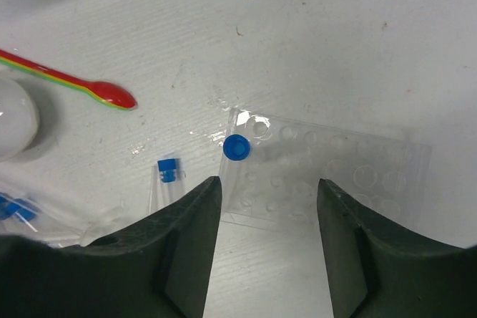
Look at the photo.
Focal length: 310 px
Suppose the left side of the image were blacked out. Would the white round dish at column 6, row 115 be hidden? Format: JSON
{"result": "yes"}
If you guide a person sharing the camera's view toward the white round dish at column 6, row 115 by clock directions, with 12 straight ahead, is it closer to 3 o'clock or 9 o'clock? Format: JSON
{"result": "9 o'clock"}
